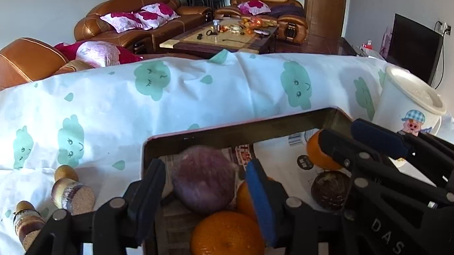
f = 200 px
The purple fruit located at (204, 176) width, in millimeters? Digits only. 44
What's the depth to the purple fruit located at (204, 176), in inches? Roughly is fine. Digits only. 5
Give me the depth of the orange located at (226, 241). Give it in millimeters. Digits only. 99
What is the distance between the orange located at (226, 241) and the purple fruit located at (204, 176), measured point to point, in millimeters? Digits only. 44
